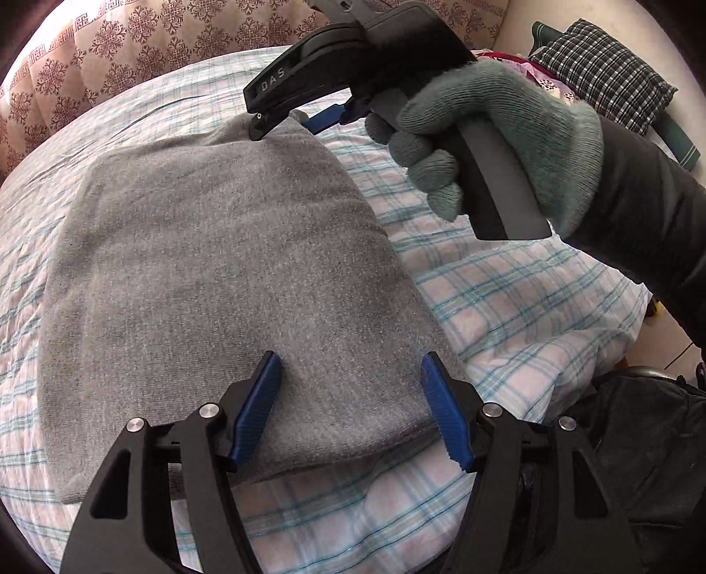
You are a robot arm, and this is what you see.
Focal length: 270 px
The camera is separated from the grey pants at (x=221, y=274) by 5.1 in.
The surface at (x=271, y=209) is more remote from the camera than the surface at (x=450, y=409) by 3.0 in.
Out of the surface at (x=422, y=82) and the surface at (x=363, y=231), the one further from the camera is the surface at (x=363, y=231).
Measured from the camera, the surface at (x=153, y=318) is 4.3 in away.
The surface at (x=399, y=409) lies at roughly 4.2 in from the camera.
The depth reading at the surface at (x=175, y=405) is 3.7 in.
